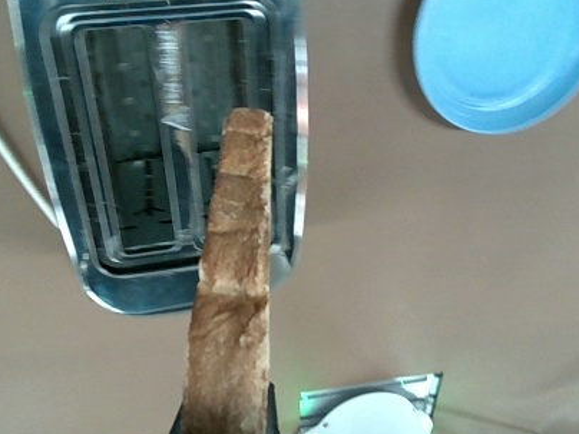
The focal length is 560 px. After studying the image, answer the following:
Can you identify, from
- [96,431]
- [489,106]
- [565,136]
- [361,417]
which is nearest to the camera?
[489,106]

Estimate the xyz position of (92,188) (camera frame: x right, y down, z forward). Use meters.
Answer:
(-0.113, -0.016, 0.313)

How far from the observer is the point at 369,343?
0.69 meters

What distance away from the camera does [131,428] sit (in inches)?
26.40

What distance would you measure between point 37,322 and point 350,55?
410 millimetres

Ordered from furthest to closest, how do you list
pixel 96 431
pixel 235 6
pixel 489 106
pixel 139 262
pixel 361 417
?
pixel 361 417, pixel 96 431, pixel 489 106, pixel 139 262, pixel 235 6

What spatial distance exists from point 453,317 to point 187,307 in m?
0.44

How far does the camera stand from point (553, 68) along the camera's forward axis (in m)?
0.55

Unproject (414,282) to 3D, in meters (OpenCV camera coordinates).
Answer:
(0.147, 0.077, 0.663)

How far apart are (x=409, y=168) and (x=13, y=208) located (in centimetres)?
38.8

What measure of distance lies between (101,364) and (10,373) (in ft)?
0.31

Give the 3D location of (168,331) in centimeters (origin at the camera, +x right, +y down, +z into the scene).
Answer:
(-13.4, 12.6, 60.9)

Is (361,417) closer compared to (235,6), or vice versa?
(235,6)

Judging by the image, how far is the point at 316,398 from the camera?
28.48 inches

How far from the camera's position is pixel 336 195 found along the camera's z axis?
0.58 m

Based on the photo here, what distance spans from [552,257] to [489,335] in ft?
0.43

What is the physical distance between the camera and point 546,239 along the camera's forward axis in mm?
680

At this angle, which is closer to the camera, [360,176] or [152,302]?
[152,302]

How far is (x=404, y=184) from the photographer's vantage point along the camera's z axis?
1.935 ft

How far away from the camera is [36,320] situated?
0.56m

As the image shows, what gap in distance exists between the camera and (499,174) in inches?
24.19

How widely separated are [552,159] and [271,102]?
1.400 ft

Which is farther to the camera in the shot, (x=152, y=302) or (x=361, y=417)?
(x=361, y=417)
